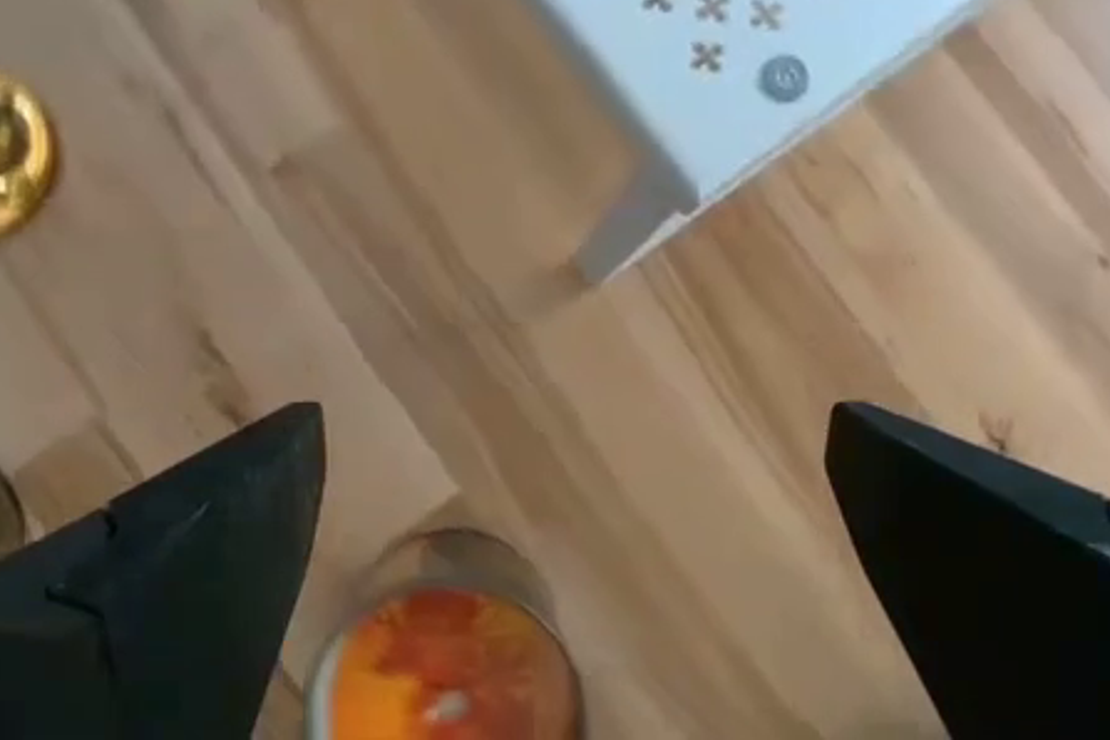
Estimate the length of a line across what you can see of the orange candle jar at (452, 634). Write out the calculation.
Physical size ≈ 6.0 cm
Endpoints: (338, 634), (555, 634)
Size in the image = 555 - 338 = 217 px
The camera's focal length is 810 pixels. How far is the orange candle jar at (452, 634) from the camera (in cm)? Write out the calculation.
Distance from the camera = focal length * physical size / size in the image = 810 * 6.0 / 217 = 22.4 cm
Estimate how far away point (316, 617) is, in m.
0.294
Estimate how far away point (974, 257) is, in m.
0.322
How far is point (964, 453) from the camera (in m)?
0.087
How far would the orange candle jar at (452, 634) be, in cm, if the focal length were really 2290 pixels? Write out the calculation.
Distance from the camera = focal length * physical size / size in the image = 2290 * 6.0 / 217 = 63.3 cm
